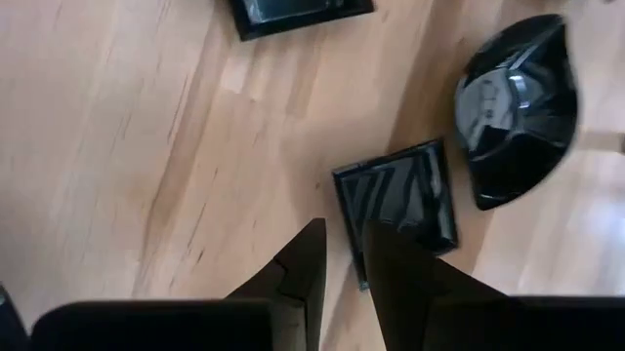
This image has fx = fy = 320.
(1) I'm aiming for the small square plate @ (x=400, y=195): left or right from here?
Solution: right
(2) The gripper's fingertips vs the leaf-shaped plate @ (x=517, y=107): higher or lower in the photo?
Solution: The gripper's fingertips are lower in the photo.
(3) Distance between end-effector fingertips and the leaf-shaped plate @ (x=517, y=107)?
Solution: Around 123 millimeters to the leaf-shaped plate @ (x=517, y=107).
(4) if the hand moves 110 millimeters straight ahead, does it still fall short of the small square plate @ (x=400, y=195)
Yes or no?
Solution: no
